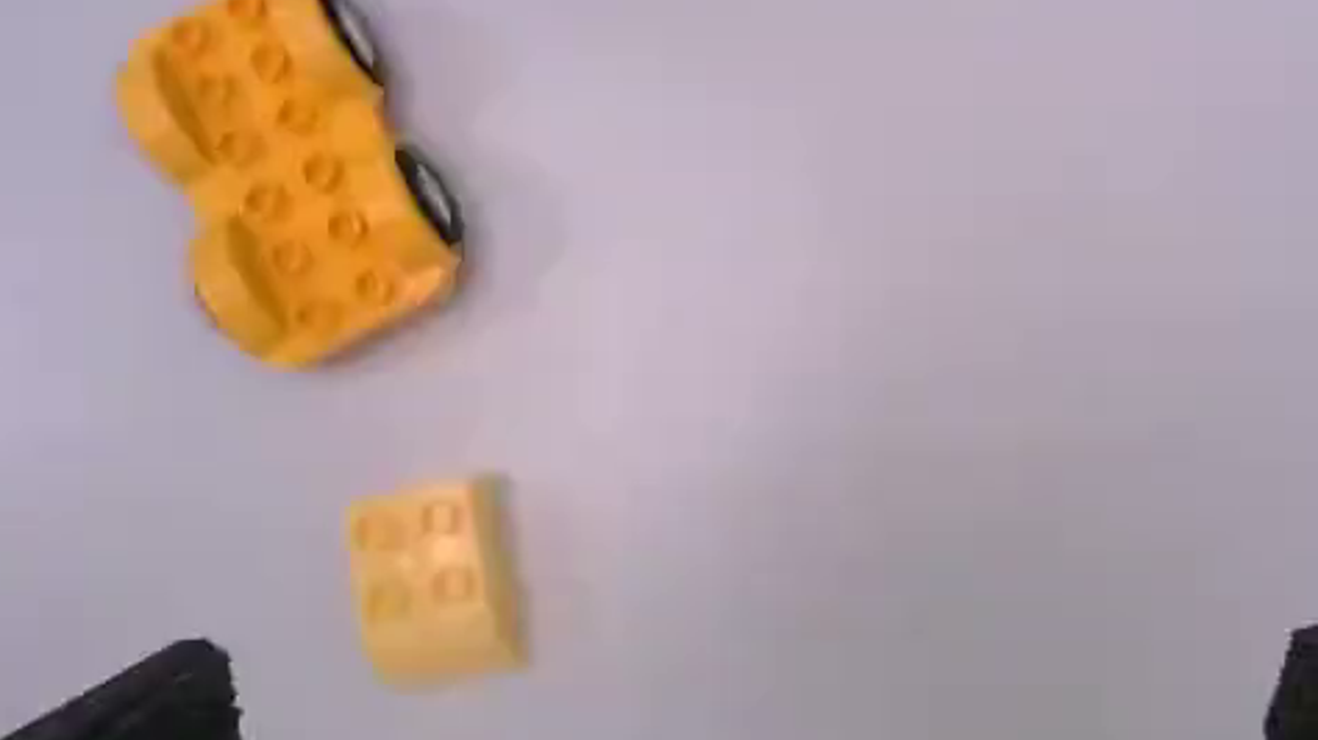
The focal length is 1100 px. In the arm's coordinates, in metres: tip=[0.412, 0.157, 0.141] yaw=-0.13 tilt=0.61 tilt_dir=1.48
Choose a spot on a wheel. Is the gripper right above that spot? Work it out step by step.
Wheel: at (421, 173)
Where the gripper would land: (789, 551)
Error right in the image ≈ -0.089 m
Error up in the image ≈ 0.093 m
Image right, in the arm's axes = (cos(yaw), sin(yaw)) = (cos(-0.13), sin(-0.13)) = (0.992, -0.130)
Image up, in the arm's axes = (-sin(yaw), cos(yaw)) = (0.130, 0.992)
Move = error right × image right + error up × image up = -0.089 × (0.992, -0.130) + 0.093 × (0.130, 0.992) = (-0.076, 0.104) m
Target = tip + move = (0.412, 0.157) + (-0.076, 0.104) = (0.336, 0.261) m
Length of the move = √((-0.076)² + 0.104²) = 0.129 m
Lined up (within 0.02 m)? 0.129 ≥ 0.02, so no
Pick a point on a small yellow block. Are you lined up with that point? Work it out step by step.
Small yellow block: at (437, 616)
Where the gripper would land: (789, 551)
Error right in the image ≈ -0.081 m
Error up in the image ≈ -0.013 m
Image right, in the arm's axes = (cos(yaw), sin(yaw)) = (cos(-0.13), sin(-0.13)) = (0.992, -0.130)
Image up, in the arm's axes = (-sin(yaw), cos(yaw)) = (0.130, 0.992)
Move = error right × image right + error up × image up = -0.081 × (0.992, -0.130) + (-0.013) × (0.130, 0.992) = (-0.082, -0.002) m
Target = tip + move = (0.412, 0.157) + (-0.082, -0.002) = (0.330, 0.155) m
Length of the move = √((-0.082)² + (-0.002)²) = 0.082 m
Lined up (within 0.02 m)? 0.082 ≥ 0.02, so no
